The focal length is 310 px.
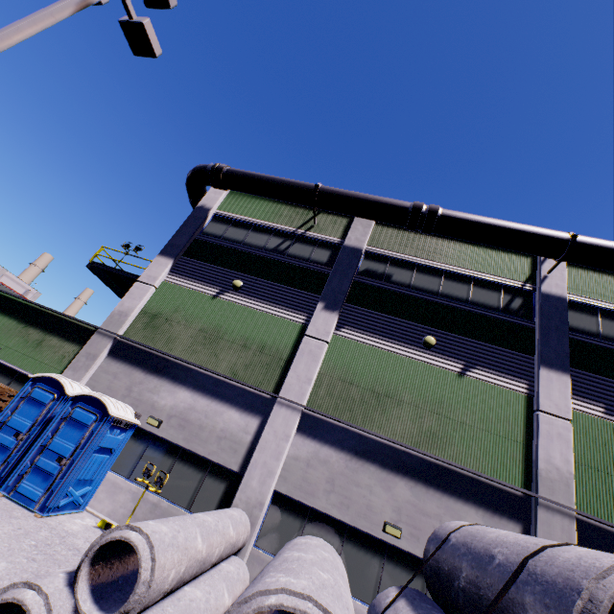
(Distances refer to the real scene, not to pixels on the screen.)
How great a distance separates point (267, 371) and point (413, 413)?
5236 mm

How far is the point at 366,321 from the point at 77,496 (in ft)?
34.3

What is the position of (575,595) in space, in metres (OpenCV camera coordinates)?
(2.78, 2.98, 3.18)

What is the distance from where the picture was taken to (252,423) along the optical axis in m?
10.3

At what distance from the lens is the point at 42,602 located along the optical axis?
3523 millimetres

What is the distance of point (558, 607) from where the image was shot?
325cm

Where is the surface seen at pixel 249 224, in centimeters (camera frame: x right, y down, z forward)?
(-286, -411, 1540)

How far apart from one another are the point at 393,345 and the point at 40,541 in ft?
35.3

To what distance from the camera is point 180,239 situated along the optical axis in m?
14.7

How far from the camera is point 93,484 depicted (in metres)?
9.03

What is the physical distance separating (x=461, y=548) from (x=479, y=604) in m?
1.31

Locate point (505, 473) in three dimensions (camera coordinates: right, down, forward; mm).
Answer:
(5878, 4939, 9109)

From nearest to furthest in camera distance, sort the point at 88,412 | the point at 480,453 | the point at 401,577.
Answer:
the point at 401,577 → the point at 88,412 → the point at 480,453

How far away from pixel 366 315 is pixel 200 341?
21.9 feet

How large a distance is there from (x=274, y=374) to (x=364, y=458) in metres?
4.03

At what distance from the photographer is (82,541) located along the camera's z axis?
289 inches

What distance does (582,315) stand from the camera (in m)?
11.7

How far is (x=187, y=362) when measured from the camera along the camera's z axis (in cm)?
1135

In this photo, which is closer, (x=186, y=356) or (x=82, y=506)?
(x=82, y=506)

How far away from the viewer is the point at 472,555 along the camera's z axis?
17.7 feet

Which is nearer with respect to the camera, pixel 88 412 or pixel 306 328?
pixel 88 412

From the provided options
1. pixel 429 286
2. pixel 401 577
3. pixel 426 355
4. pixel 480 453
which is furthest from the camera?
pixel 429 286
